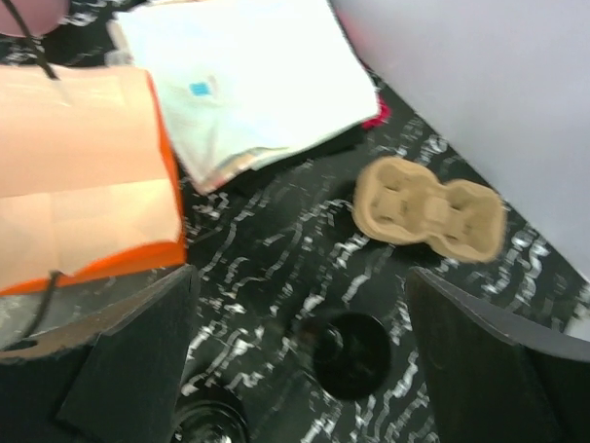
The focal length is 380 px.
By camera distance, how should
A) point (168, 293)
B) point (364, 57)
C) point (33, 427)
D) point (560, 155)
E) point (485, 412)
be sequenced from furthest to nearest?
point (364, 57)
point (560, 155)
point (168, 293)
point (485, 412)
point (33, 427)

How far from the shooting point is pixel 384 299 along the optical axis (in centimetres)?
54.4

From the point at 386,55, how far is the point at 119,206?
0.431 m

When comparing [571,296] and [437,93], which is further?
[571,296]

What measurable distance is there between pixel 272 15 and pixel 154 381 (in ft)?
1.703

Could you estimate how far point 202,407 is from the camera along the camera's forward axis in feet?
1.249

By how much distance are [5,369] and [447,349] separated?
9.9cm

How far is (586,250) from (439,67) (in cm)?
38.6

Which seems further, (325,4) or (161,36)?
(325,4)

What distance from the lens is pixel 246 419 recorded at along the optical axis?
0.470 m

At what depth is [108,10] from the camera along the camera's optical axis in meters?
0.511

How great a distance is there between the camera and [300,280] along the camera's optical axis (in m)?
0.517

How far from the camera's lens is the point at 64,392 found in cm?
6.8

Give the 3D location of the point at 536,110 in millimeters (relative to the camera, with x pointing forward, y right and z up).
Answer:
(472, 307, 141)

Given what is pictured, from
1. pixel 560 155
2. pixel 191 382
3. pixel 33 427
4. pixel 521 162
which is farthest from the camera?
pixel 521 162

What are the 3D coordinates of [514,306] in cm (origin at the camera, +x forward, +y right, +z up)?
(60.0, 35.5, -13.7)

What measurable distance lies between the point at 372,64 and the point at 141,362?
597 mm

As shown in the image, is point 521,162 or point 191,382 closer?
point 191,382

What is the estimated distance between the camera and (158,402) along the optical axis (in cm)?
11.0

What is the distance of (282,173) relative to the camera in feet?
1.757

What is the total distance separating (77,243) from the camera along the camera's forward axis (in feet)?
1.490

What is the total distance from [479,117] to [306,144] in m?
0.259

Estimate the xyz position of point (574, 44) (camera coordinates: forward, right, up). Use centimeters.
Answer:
(38.8, 29.3, 18.5)
